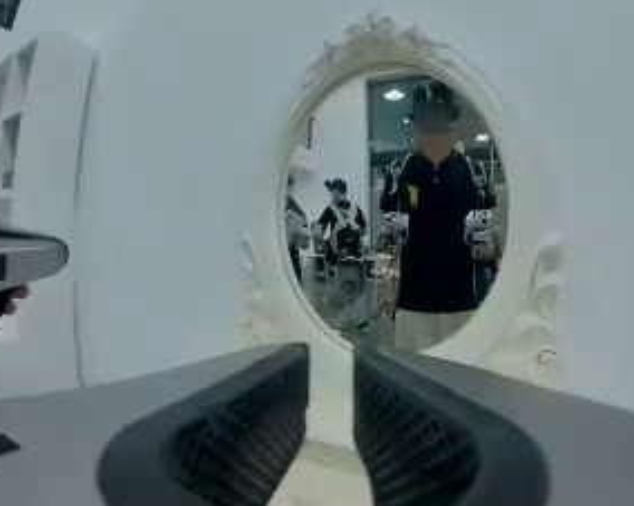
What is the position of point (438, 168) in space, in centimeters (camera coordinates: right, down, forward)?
(23.8, -16.0, 61.8)

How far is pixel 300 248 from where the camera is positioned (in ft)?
2.546

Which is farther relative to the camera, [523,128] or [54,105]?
[54,105]

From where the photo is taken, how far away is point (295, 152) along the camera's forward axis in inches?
29.41

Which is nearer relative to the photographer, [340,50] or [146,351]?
[340,50]

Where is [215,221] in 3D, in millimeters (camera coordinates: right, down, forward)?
(-255, -73, 832)

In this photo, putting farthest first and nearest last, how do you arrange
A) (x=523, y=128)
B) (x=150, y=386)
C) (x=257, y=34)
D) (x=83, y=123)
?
(x=83, y=123)
(x=257, y=34)
(x=523, y=128)
(x=150, y=386)

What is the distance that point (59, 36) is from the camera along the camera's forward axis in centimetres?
99.3

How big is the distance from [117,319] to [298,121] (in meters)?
0.940

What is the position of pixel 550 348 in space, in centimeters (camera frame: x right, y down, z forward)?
(38.3, 17.6, 50.2)

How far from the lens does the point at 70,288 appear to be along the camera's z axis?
4.113ft

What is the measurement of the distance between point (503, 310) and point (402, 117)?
16.40 inches

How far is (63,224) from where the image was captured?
1194 mm

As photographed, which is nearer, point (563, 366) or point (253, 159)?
point (563, 366)

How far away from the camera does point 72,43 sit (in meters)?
1.054

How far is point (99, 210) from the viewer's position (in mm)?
1131

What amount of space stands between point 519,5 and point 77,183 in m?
1.586

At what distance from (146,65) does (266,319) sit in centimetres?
93.2

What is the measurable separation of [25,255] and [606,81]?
802mm

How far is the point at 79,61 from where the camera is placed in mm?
1103

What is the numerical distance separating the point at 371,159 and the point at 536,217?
0.342 m

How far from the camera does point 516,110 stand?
1.610 ft

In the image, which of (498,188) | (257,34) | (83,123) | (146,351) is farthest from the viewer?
(83,123)
